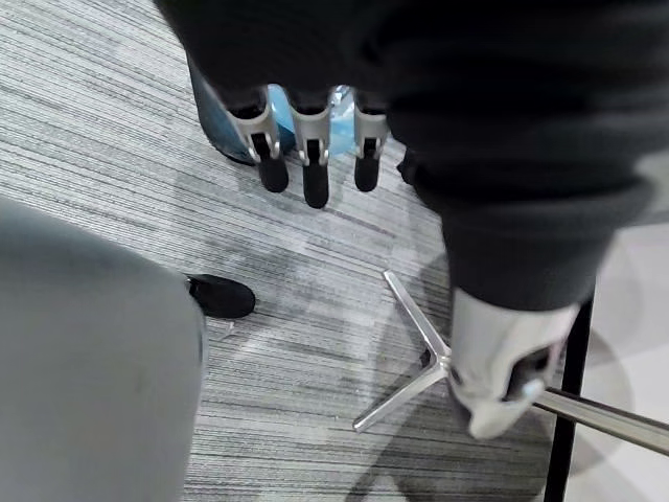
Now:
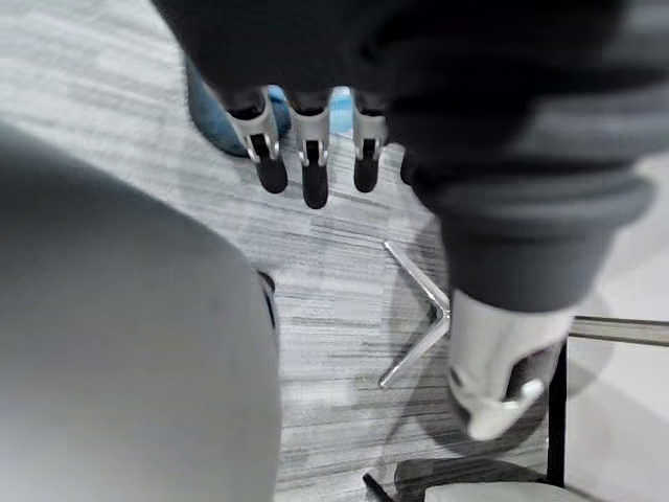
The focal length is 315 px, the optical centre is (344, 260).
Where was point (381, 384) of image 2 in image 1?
[355, 426]
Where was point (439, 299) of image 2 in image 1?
[434, 343]
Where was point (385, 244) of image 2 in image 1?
[384, 274]
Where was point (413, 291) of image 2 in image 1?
[408, 329]
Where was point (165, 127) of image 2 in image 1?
[172, 124]
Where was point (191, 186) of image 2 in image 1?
[186, 187]
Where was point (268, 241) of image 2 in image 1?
[257, 253]
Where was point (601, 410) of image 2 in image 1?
[604, 501]
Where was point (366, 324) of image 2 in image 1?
[349, 357]
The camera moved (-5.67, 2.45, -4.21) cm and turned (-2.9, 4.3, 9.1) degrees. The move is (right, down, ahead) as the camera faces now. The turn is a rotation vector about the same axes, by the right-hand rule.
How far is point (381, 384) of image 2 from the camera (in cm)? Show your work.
In image 1: (355, 426)
Lens distortion: small
Corrected for the turn = (355, 426) rotated by (2.9, -4.3, -9.1) degrees = (356, 404)
Disparity in x = 356 - 381 = -25 px
Pixels from centre = 356 - 344 = 12 px
Depth = (focal length × move right - pixels from centre × move ahead) / disparity = (315 × (-5.67) - 12 × (-4.21)) / (-25) = (-1786.05 - (-50.52)) / (-25) = -1735.53 / (-25) = 69.4 cm
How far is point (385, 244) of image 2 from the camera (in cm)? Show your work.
In image 1: (384, 274)
Lens distortion: small
Corrected for the turn = (384, 274) rotated by (2.9, -4.3, -9.1) degrees = (361, 253)
Disparity in x = 361 - 385 = -24 px
Pixels from centre = 361 - 344 = 17 px
Depth = (focal length × move right - pixels from centre × move ahead) / disparity = (315 × (-5.67) - 17 × (-4.21)) / (-24) = (-1786.05 - (-71.57)) / (-24) = -1714.48 / (-24) = 71.4 cm
